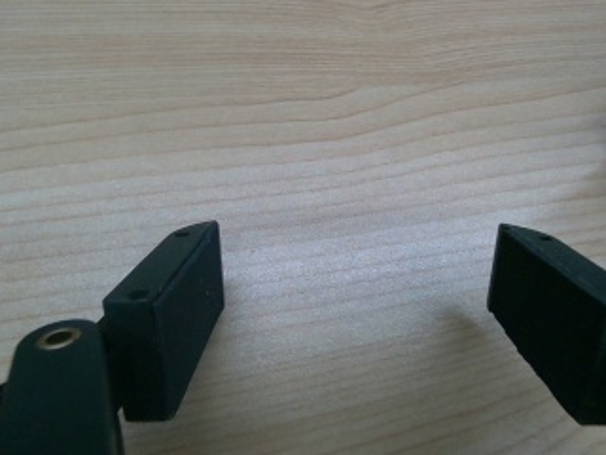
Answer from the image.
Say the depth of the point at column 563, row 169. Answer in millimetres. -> From the lens, the point at column 563, row 169 is about 134mm away.
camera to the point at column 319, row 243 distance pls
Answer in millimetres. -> From the viewpoint of this photo, the point at column 319, row 243 is 116mm away.
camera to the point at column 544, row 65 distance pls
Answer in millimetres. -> The point at column 544, row 65 has a depth from the camera of 160mm.
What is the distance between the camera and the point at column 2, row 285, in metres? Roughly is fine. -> In camera coordinates, the point at column 2, row 285 has a depth of 0.11m.
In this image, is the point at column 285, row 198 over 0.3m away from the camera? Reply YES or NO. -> NO
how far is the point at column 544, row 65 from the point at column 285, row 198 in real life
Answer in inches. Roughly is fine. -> A string stretched from the point at column 285, row 198 to the point at column 544, row 65 would measure 5in.
